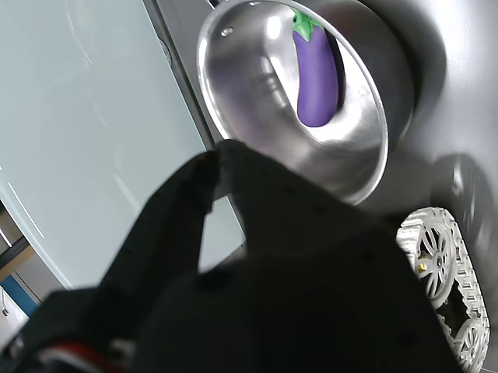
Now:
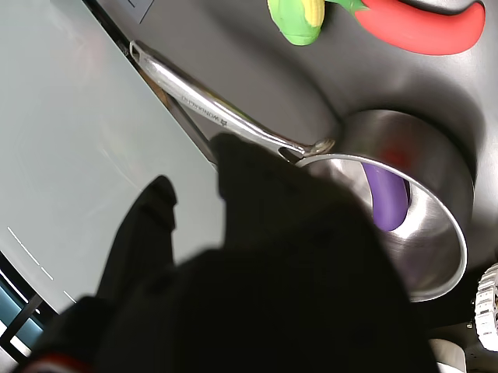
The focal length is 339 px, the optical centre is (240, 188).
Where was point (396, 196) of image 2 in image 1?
[325, 86]
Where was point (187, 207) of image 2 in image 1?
[121, 73]
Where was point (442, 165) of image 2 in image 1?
[375, 41]
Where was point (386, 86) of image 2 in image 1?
out of view
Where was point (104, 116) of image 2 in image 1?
out of view
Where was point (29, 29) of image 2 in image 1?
out of view
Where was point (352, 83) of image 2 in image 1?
out of view
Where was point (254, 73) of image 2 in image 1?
out of view
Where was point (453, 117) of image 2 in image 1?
[403, 17]
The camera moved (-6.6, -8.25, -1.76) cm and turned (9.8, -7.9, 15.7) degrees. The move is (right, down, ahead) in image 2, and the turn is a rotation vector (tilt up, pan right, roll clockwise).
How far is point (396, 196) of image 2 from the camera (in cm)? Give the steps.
Match in image 1: (325, 86)
Lens distortion: too large to triangulate
Depth by eye ~ 33.7 cm
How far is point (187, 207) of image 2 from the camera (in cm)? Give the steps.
Match in image 1: (121, 73)
Lens distortion: too large to triangulate
Depth by eye ~ 55.4 cm
